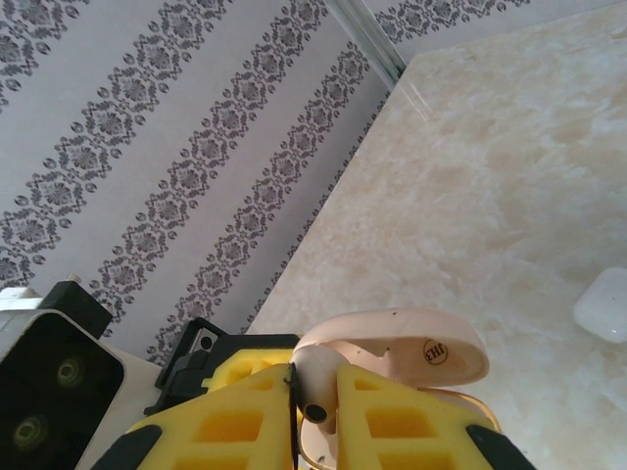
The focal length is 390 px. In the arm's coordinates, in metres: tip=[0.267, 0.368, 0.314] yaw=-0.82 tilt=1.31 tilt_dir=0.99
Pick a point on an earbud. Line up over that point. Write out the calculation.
Earbud: pixel (319, 388)
Going straight down, the gripper lands at: (316, 384)
Error right in the picture ≈ 0.002 m
Error up in the picture ≈ -0.002 m
Picture right, in the arm's axes = (cos(yaw), sin(yaw)) = (cos(-0.82), sin(-0.82)) = (0.682, -0.731)
Picture up, in the arm's axes = (-sin(yaw), cos(yaw)) = (0.731, 0.682)
Move = error right × picture right + error up × picture up = 0.002 × (0.682, -0.731) + (-0.002) × (0.731, 0.682) = (0.000, -0.003) m
Target = tip + move = (0.267, 0.368) + (0.000, -0.003) = (0.267, 0.365) m
Distance to move = √(0.000² + (-0.003)²) = 0.003 m
Lined up already (within 0.02 m)? 0.003 < 0.02, so yes
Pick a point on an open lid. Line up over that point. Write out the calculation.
Open lid: pixel (403, 343)
Going straight down, the gripper lands at: (316, 384)
Error right in the picture ≈ 0.013 m
Error up in the picture ≈ 0.015 m
Picture right, in the arm's axes = (cos(yaw), sin(yaw)) = (cos(-0.82), sin(-0.82)) = (0.682, -0.731)
Picture up, in the arm's axes = (-sin(yaw), cos(yaw)) = (0.731, 0.682)
Move = error right × picture right + error up × picture up = 0.013 × (0.682, -0.731) + 0.015 × (0.731, 0.682) = (0.020, 0.001) m
Target = tip + move = (0.267, 0.368) + (0.020, 0.001) = (0.287, 0.369) m
Distance to move = √(0.020² + 0.001²) = 0.02002 m
Lined up already (within 0.02 m)? 0.02002 ≥ 0.02, so no
